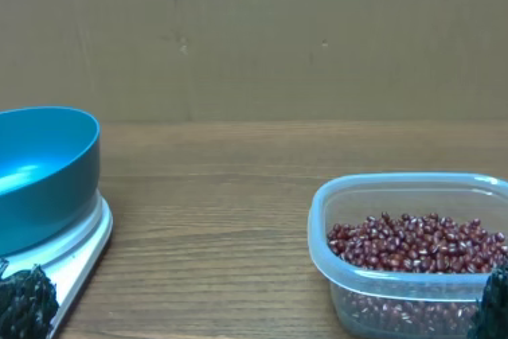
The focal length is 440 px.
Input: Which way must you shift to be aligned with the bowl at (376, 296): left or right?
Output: To grasp the bowl at (376, 296), the jaws have to slide right.
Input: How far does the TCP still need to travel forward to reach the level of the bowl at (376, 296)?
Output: The bowl at (376, 296) lies ahead of the gripper tips, along the gripper axis, by 0.117 m.
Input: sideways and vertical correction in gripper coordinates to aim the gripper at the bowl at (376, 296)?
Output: Aligning the claw with the bowl at (376, 296) in the gripper frame takes 0.060 m to the right and 0.117 m down.
